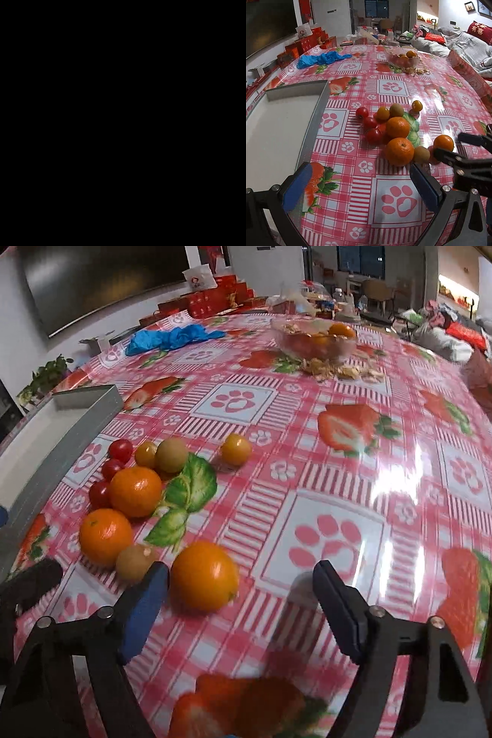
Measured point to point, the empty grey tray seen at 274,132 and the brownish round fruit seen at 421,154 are 27.2 centimeters apart.
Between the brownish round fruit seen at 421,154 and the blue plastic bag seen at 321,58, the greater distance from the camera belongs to the blue plastic bag.
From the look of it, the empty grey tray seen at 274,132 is 18.3 centimeters from the camera.
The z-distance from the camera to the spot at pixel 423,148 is 15.0 centimeters.
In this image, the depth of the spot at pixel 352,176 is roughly 14.5 centimeters.
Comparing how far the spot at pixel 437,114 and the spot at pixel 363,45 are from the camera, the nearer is the spot at pixel 437,114.
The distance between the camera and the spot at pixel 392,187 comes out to 13.6 centimeters.
